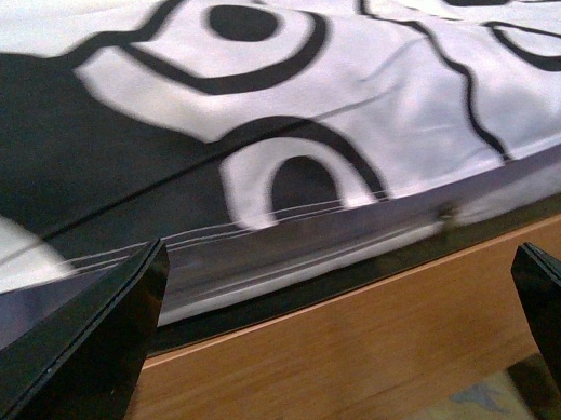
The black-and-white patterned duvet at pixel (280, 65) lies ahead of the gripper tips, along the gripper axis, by 97 mm.
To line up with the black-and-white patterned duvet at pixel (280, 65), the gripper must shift left.
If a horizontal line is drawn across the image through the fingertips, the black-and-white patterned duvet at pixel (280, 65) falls above it.
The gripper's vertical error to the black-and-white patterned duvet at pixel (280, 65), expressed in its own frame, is 17 mm up.
